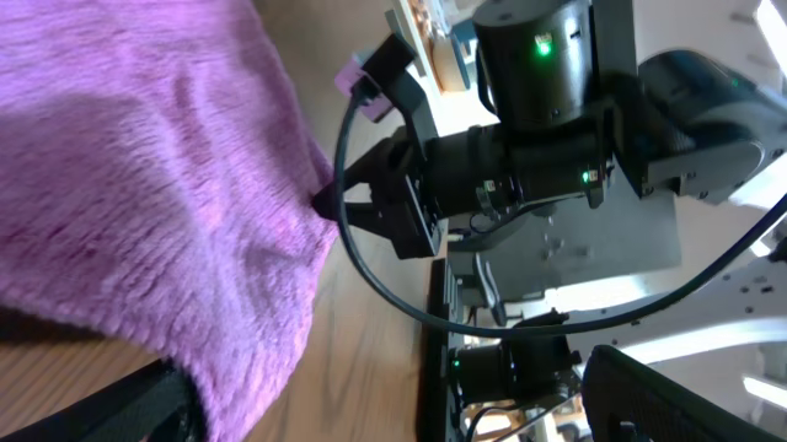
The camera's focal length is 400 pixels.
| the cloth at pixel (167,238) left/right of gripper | left |
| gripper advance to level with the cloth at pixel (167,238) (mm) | 66 |
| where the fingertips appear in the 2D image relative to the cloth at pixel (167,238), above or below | below |
